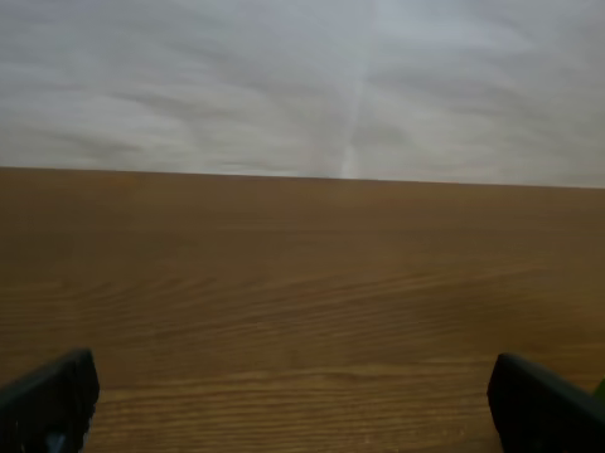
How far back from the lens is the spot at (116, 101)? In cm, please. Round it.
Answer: The camera is 54 cm from the spot at (116, 101).
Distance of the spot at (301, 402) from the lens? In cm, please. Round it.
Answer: About 30 cm from the camera.
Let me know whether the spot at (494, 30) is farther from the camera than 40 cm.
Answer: yes
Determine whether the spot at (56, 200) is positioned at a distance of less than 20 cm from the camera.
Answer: no
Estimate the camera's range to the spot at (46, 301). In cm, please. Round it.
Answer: Around 34 cm.
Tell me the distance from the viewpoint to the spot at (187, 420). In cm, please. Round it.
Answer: 27 cm or so.
